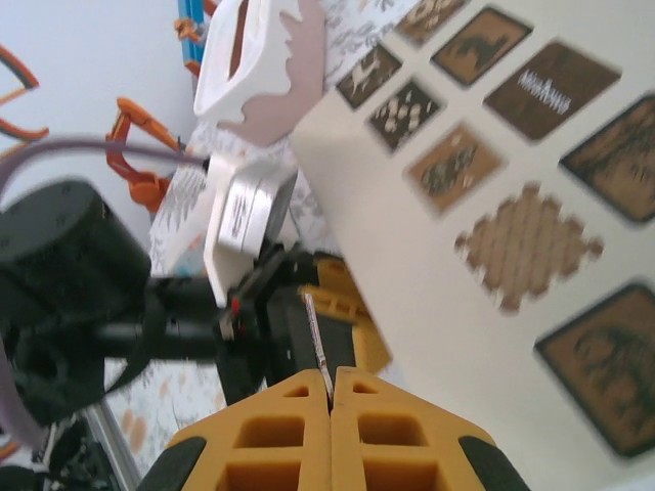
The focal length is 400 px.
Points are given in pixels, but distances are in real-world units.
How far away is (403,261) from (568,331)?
0.076m

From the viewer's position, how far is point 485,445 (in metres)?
0.062

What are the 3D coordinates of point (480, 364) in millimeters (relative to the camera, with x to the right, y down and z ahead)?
(58, 46, 154)

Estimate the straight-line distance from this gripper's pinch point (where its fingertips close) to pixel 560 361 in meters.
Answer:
0.089

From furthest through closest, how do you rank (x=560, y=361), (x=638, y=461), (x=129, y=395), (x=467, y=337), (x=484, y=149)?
(x=129, y=395)
(x=484, y=149)
(x=467, y=337)
(x=560, y=361)
(x=638, y=461)

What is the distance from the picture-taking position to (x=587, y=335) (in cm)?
13.2

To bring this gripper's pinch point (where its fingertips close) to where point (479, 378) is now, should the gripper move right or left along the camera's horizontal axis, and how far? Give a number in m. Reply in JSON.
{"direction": "right", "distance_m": 0.057}

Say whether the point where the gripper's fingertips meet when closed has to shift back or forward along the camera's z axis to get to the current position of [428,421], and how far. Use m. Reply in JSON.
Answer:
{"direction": "back", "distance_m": 0.025}

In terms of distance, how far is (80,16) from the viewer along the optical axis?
612mm

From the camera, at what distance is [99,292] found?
212mm

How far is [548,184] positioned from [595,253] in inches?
1.32

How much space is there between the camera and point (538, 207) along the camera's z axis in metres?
0.158

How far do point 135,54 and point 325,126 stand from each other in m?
0.565

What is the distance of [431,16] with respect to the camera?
23.5 centimetres

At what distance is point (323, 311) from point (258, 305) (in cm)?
3.5

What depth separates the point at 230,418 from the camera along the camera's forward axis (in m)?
0.070

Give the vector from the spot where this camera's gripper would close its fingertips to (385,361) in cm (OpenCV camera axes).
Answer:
(2.9, 2.8, 12.0)

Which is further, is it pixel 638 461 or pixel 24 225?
pixel 24 225

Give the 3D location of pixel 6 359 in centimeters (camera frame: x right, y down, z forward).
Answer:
(-17.1, 6.1, 21.2)

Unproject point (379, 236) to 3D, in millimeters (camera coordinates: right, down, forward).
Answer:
(26, -4, 209)

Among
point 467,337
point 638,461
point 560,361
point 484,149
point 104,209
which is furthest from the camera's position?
point 104,209

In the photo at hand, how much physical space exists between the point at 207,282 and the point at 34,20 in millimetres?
597

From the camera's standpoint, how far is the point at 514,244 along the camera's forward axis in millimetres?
159

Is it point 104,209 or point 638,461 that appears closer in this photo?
point 638,461

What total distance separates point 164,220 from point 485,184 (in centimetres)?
56.9

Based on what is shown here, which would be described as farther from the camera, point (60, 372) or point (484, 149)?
point (60, 372)

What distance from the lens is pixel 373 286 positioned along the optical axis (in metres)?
0.201
